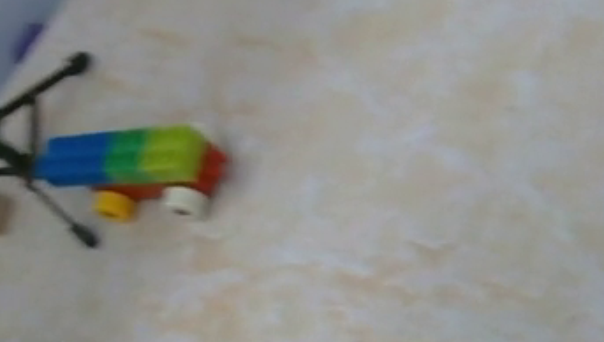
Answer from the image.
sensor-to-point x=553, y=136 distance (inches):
16.6
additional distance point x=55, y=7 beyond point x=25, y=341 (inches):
10.0
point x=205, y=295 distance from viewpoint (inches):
18.7
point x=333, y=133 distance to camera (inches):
19.4
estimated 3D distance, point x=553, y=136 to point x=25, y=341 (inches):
14.8
